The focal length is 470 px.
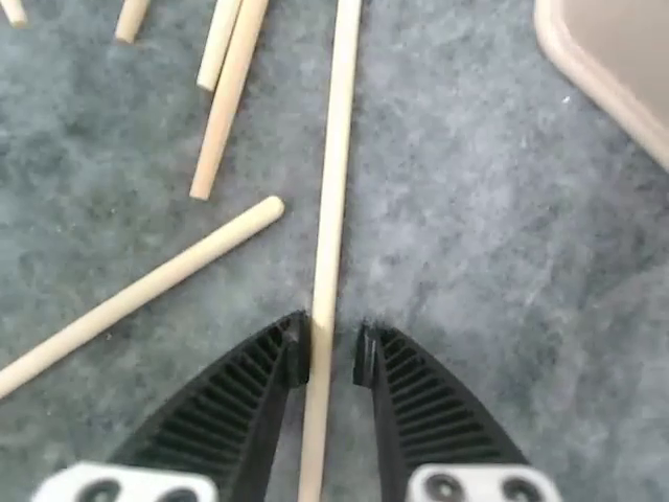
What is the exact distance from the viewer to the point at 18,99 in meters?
0.118

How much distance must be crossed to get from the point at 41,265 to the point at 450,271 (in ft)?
0.340

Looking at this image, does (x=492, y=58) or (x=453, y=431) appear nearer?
(x=453, y=431)

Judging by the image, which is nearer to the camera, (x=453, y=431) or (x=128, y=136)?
(x=453, y=431)

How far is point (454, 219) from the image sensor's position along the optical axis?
0.122m

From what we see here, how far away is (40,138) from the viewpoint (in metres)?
0.118

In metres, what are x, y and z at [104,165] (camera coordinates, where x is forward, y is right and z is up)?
(0.118, -0.060, 0.022)

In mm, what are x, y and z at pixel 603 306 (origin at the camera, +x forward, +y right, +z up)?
(124, 67, -14)

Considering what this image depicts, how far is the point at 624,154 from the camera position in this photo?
0.407 feet

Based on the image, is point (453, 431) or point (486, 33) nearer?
point (453, 431)

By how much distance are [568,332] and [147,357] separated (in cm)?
10.8

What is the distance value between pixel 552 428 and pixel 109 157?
0.133 m

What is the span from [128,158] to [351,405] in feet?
0.277

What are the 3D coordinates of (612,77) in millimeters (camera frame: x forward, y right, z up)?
(116, 66, 43)

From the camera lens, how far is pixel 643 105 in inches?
4.56

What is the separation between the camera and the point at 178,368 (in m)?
0.120

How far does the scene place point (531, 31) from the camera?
12.3 centimetres

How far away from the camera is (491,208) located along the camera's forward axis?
4.82 inches

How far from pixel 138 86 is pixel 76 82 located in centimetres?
1.5

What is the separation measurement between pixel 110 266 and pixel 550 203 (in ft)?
0.373

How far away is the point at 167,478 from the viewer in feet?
0.242
